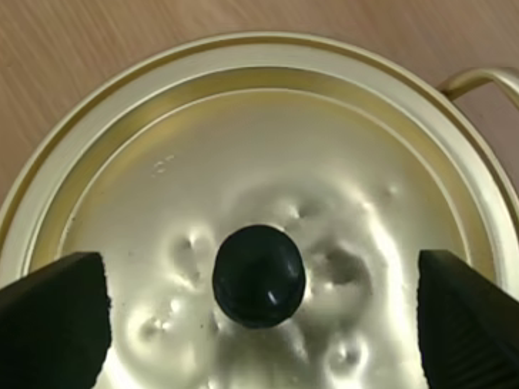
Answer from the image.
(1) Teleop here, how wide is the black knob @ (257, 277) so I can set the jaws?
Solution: 0.027m
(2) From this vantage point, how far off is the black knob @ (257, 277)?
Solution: 0.158m
